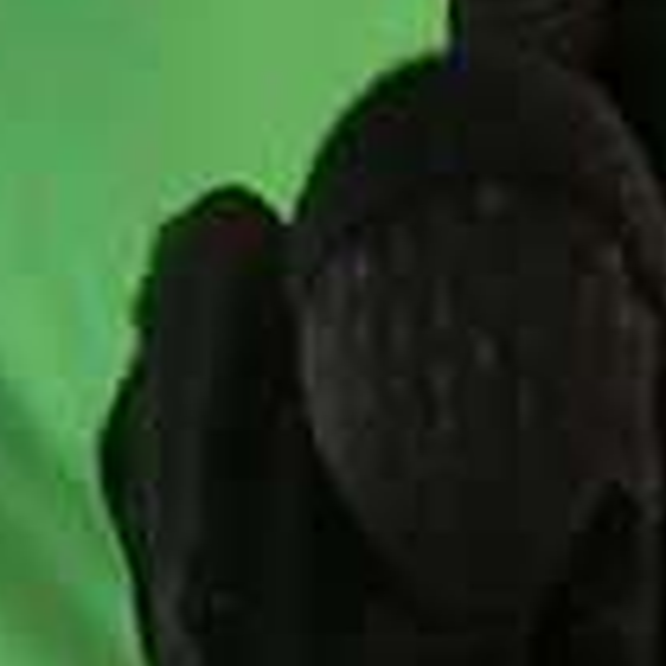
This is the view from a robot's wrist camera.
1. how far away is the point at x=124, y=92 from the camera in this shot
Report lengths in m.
Estimated at 1.178 m.
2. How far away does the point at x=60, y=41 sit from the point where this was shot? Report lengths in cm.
Approximately 117.5 cm.
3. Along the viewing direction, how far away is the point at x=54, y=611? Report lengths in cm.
Looks like 132.9 cm.
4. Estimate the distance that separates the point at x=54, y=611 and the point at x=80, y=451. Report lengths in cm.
Roughly 15.9 cm.
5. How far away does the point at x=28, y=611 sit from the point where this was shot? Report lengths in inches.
Looks like 52.3 in.
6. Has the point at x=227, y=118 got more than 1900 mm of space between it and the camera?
No
